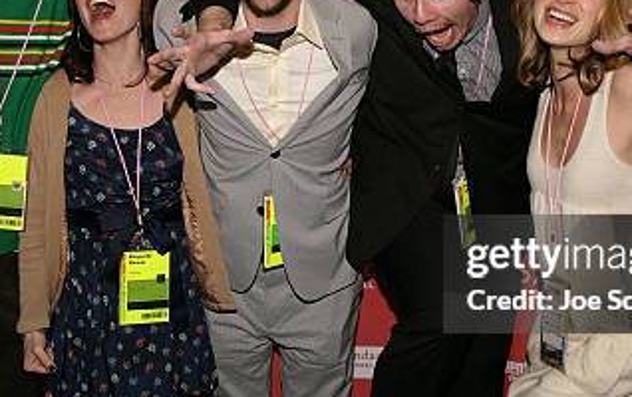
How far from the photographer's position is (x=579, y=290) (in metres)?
2.34

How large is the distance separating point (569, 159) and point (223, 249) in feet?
3.30

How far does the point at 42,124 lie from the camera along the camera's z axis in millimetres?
2397

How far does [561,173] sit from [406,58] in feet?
1.81

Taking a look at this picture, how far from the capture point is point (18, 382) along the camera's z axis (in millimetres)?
2760

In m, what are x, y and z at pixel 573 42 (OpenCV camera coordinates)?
(0.67, -0.41, 2.22)

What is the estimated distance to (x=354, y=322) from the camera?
2.69 m

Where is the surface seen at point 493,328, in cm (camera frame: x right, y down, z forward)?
(56, 41, 272)

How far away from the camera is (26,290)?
2451 millimetres

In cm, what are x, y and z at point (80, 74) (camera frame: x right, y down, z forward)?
(-68, -36, 248)

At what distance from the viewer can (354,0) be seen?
2.59 meters

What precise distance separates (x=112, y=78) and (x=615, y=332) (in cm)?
156

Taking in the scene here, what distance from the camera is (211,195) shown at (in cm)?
251

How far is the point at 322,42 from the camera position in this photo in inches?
95.9

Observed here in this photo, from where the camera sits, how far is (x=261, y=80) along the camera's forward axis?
245 centimetres

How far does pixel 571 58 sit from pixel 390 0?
56 centimetres

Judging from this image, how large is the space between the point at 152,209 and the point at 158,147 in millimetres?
172

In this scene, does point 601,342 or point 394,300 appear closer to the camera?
point 601,342

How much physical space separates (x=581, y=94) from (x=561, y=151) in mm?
166
